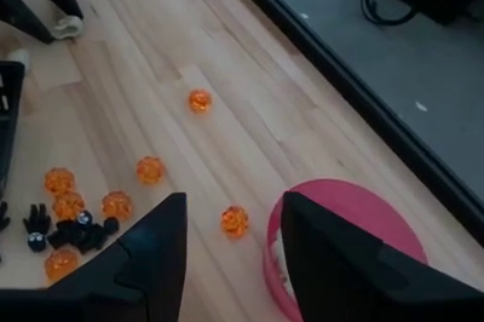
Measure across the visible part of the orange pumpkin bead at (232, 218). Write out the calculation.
Actual size ≈ 2.3 cm
Edge pixels: (225, 211), (245, 232)
Size in the image = √((245 - 225)² + (232 - 211)²) = 29 px
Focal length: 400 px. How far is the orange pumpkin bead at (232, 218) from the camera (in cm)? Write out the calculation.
Depth = focal length × actual size / size in the image = 400 × 2.3 / 29 = 31.7 cm
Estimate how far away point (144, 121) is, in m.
0.370
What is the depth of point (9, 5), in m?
0.363
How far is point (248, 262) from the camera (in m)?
0.303
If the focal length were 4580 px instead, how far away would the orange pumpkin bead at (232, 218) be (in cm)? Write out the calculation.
Depth = focal length × actual size / size in the image = 4580 × 2.3 / 29 = 363.2 cm
